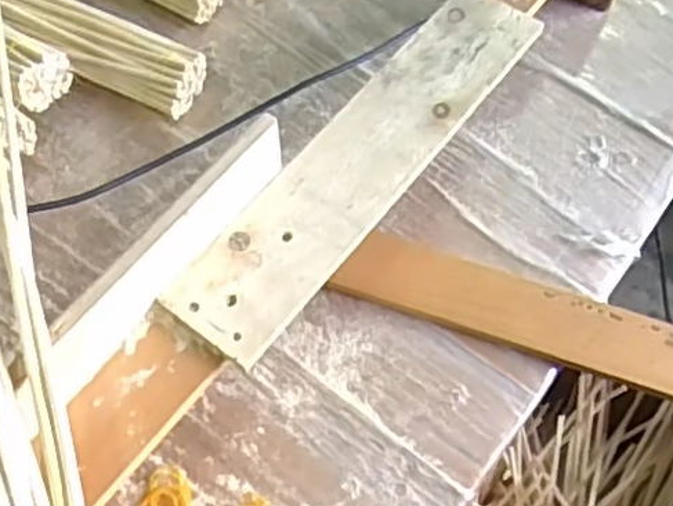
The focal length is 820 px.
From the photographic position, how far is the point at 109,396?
19.93 inches

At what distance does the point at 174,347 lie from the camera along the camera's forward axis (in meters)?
0.521

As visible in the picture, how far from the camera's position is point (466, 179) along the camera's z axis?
2.418 feet

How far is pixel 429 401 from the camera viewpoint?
0.644 m

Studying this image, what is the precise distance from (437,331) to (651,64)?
0.357 m

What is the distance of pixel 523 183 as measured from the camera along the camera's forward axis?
73.6cm

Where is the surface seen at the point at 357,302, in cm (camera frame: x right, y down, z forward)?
(1.7, 4.1, 68.4)

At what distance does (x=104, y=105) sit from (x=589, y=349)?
490 mm

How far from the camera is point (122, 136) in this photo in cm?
76.6

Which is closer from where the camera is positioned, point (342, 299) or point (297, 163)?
point (297, 163)

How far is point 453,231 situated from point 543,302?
0.098 metres

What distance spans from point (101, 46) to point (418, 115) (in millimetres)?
329

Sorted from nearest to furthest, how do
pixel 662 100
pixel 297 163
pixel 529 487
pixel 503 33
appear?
pixel 297 163
pixel 503 33
pixel 662 100
pixel 529 487

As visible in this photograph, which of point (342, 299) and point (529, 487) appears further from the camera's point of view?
point (529, 487)

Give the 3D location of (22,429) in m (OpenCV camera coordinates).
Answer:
(-0.164, 0.092, 0.424)

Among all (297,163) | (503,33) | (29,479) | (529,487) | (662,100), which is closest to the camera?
(29,479)

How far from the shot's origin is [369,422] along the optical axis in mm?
636

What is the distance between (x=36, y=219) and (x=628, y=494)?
811mm

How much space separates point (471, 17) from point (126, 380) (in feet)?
1.262

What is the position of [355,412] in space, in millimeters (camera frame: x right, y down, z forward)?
(15, 125, 640)

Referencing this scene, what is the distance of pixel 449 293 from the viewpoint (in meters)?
0.655

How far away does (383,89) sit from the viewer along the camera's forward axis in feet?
2.027

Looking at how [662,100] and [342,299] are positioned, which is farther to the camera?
[662,100]
